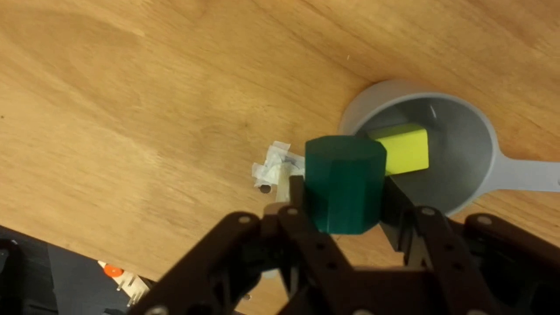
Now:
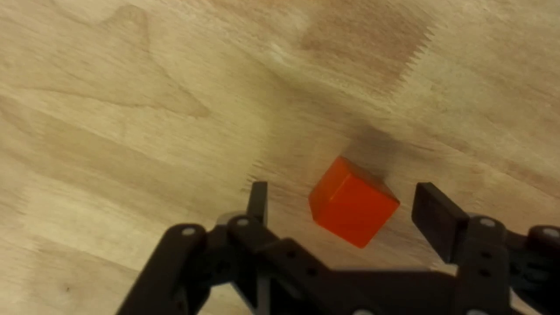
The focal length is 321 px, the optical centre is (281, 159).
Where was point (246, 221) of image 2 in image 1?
on the gripper
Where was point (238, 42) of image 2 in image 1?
out of view
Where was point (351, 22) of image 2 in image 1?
out of view
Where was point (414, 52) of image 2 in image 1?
out of view
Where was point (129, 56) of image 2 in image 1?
out of view
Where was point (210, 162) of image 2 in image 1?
out of view
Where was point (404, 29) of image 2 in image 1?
out of view
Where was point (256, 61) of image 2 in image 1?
out of view
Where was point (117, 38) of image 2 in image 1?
out of view
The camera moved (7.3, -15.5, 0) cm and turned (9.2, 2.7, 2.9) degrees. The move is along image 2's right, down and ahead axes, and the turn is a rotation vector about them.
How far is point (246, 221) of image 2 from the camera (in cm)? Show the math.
In image 1: it moves with the camera, so can't triangulate
Depth by eye ≈ 11.9 cm
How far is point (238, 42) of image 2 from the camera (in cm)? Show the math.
In image 1: out of view, so can't triangulate
Depth by eye ≈ 16.2 cm
